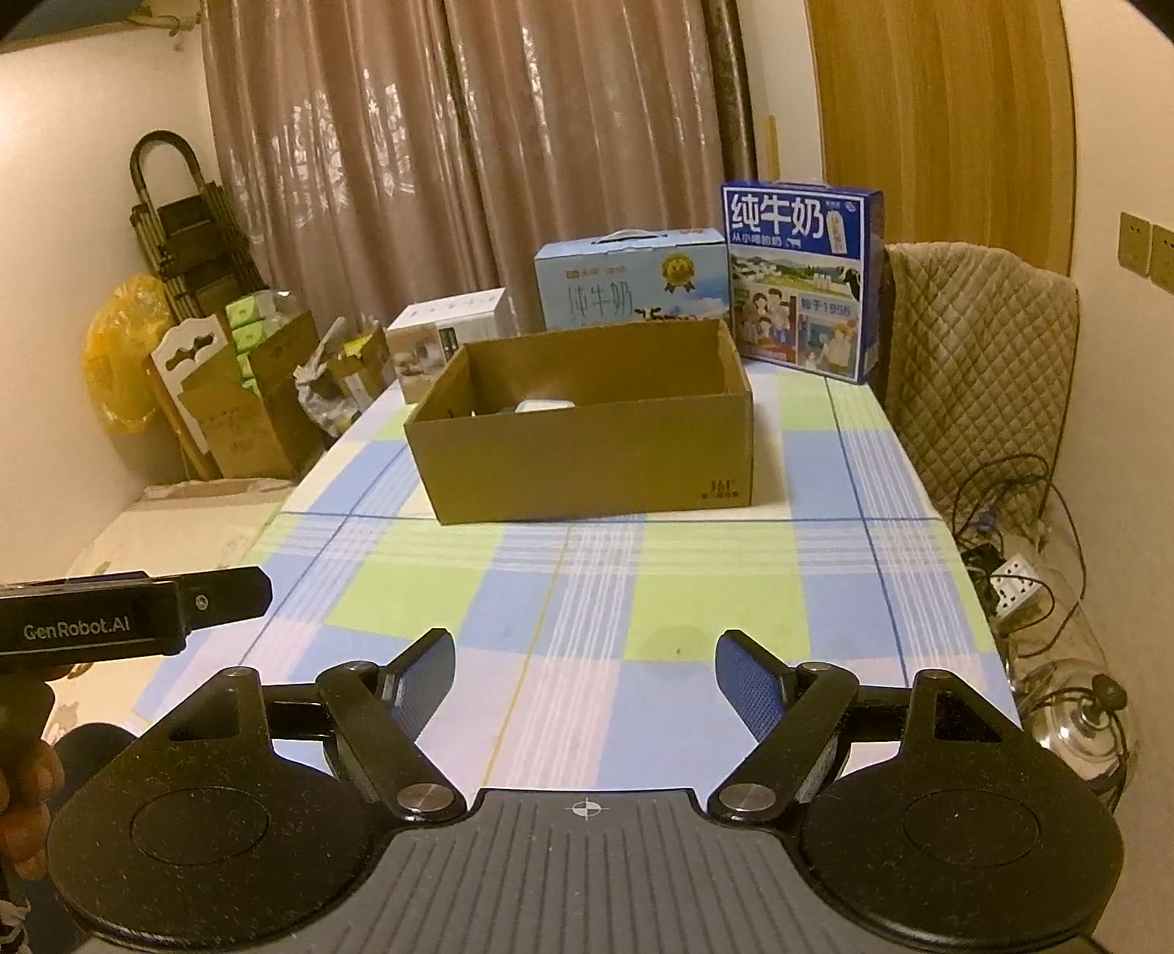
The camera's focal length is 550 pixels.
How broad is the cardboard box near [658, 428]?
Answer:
Approximately 33.0cm.
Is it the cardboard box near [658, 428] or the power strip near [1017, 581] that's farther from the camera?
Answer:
The power strip.
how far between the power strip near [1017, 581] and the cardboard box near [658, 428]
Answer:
Approximately 65.9cm.
